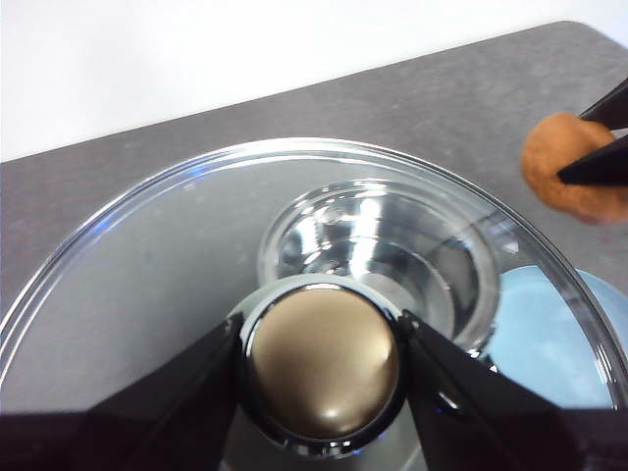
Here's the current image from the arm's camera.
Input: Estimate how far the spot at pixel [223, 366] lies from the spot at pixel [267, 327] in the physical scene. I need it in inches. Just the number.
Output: 0.5
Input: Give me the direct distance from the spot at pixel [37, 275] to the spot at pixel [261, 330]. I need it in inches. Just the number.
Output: 4.7
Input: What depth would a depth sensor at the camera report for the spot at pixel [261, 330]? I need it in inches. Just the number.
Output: 4.3
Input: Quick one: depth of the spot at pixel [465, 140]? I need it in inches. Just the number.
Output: 30.9
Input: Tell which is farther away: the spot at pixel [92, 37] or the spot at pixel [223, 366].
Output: spot at pixel [92, 37]
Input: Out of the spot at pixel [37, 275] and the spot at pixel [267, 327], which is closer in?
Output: spot at pixel [267, 327]
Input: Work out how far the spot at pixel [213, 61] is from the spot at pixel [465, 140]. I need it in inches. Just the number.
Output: 18.1
